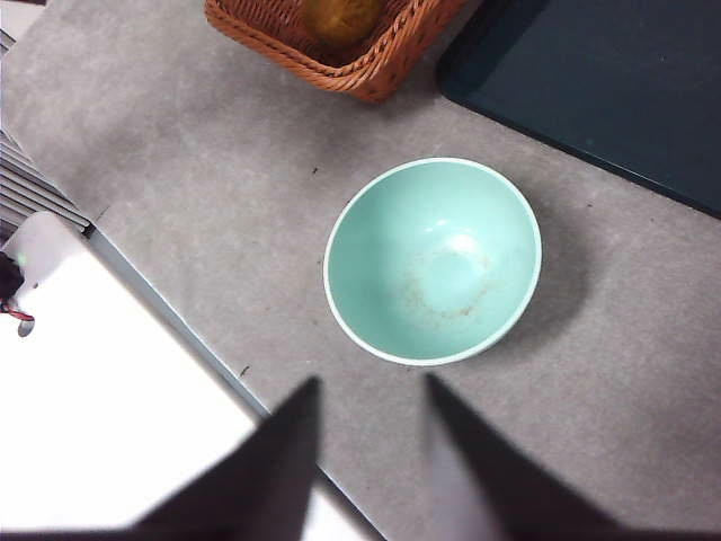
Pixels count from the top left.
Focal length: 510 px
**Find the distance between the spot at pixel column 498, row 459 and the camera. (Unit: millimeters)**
82

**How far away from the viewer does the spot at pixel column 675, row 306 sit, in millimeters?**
274

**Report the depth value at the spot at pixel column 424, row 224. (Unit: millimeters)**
328

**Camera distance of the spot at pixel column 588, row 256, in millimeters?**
299

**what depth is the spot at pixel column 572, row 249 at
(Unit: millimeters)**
304

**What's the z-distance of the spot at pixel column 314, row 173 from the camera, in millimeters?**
393

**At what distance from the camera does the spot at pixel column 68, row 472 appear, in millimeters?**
375

